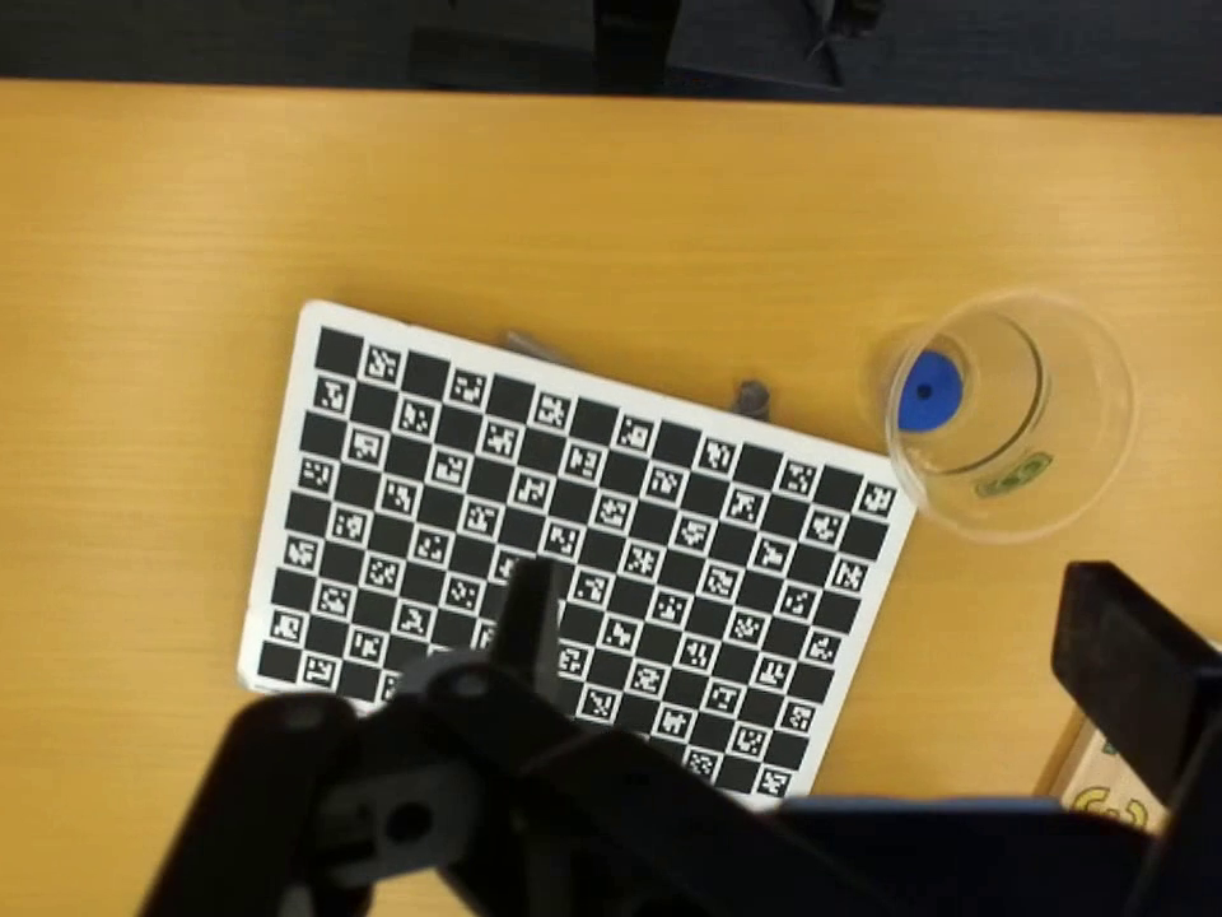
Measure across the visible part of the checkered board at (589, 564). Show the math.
Physical size ~ 30.2 cm
Edges: (269, 491), (870, 628)
Size in the image = sqrt((870 - 269)**2 + (628 - 491)**2) = 616 px
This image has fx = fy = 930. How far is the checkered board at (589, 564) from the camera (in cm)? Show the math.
Depth = focal length * physical size / size in the image = 930 * 30.2 / 616 = 45.6 cm
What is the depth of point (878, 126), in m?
0.42
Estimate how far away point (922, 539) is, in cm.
46.6
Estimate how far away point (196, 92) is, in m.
0.42
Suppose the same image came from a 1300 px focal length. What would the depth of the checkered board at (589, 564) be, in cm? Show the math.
Depth = focal length * physical size / size in the image = 1300 * 30.2 / 616 = 63.7 cm
